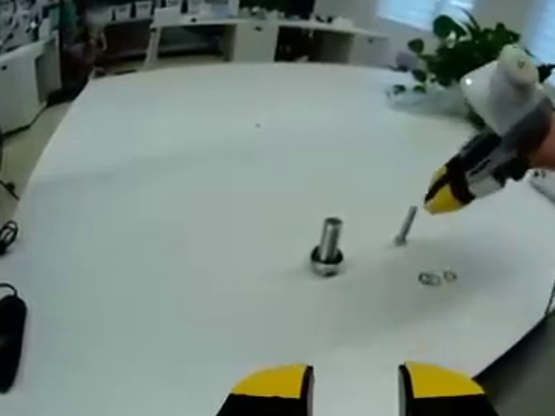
Prompt: Depth to point (347, 336), please. No need to be exact. Write numbers in words.
Response: twenty-nine centimetres

Prompt: what depth is the threaded stud @ (328, 242) at
No need to be exact. Write numbers in words.
Response: thirty-three centimetres

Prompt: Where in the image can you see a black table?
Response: not in this picture

